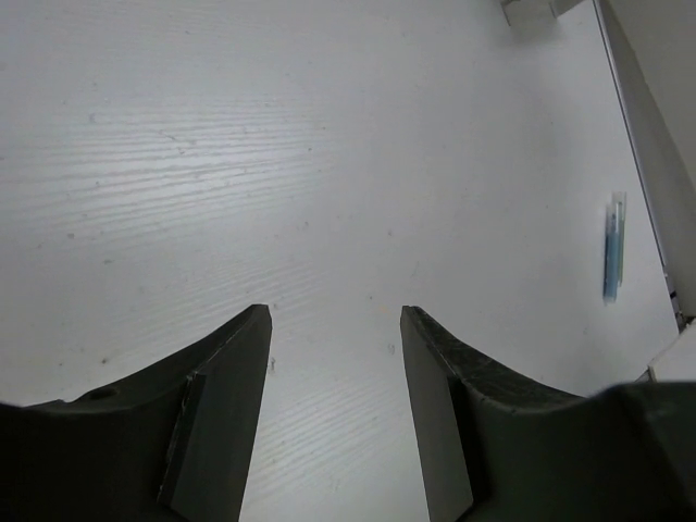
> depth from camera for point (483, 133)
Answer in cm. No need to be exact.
39 cm
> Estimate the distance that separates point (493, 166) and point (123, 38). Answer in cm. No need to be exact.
30 cm
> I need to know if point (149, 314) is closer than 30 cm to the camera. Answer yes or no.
yes
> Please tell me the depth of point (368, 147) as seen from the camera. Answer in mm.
311 mm
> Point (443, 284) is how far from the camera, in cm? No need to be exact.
34 cm
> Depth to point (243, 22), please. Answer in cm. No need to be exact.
27 cm
